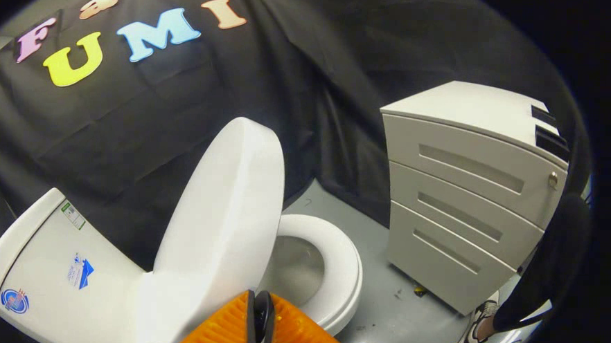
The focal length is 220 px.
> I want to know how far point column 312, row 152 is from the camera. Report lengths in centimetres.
around 136.6cm
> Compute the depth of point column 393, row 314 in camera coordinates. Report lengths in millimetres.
around 534mm
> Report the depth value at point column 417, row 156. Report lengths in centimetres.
around 41.4cm
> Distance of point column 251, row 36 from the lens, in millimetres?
around 982mm
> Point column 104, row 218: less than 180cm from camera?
yes
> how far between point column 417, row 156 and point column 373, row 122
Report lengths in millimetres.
around 619mm
